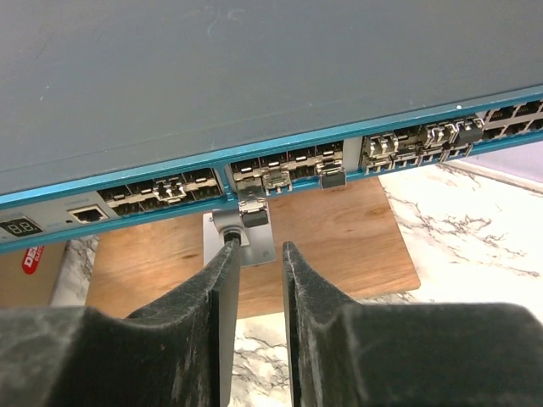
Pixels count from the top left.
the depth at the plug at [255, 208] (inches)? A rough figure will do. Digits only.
7
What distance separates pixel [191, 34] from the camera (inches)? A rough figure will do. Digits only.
9
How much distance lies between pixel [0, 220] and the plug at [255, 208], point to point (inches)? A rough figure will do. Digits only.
5
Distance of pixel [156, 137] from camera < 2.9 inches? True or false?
false
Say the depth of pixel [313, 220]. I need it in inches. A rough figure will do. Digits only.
19
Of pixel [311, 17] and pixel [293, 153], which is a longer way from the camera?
pixel [311, 17]
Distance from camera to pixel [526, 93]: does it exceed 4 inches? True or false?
true
